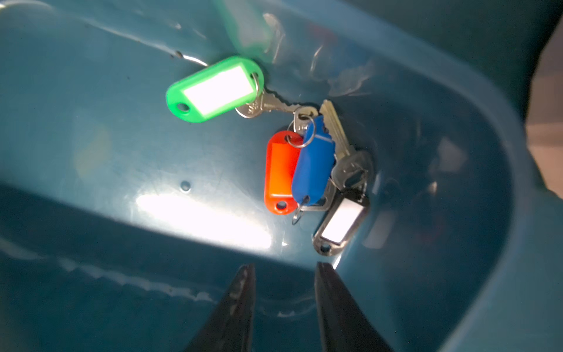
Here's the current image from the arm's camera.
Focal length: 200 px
Compute the depth of the red tag at column 282, row 171 in camera coordinates. A rough figure will do. Answer in a sentence.
Answer: I'd estimate 11 centimetres.
Could you work out how far sideways the hand needs to shift to line up with the green tag at column 213, row 89? A rough figure will do. Tell me briefly.
Answer: 4 centimetres to the left or so.
With depth held fixed, what translation aligns the gripper with the blue tag at column 314, row 162? A rough figure will do. Reply in plain English.
Answer: 1 centimetre to the right and 4 centimetres up in the gripper's own frame.
Vertical misalignment, gripper frame, to the green tag at column 213, row 89: how much and which way? A rough figure will do. Tell me briefly.
Answer: 8 centimetres up in the wrist view.
How far are you from the black tag at column 340, row 222? Measure from the fingertips. A rough figure will do. Tell me briefly.
Answer: About 5 centimetres from the black tag at column 340, row 222.
Before approaching the red tag at column 282, row 171, how far must I move horizontally and vertically to be lined up? A rough figure will do. Answer in a sentence.
Answer: Adjust 0 centimetres to the left and 4 centimetres up.
How far does the arm still need to advance before the fingertips are even with the green tag at column 213, row 89? A rough figure will do. Tell me briefly.
Answer: 4 centimetres ahead.
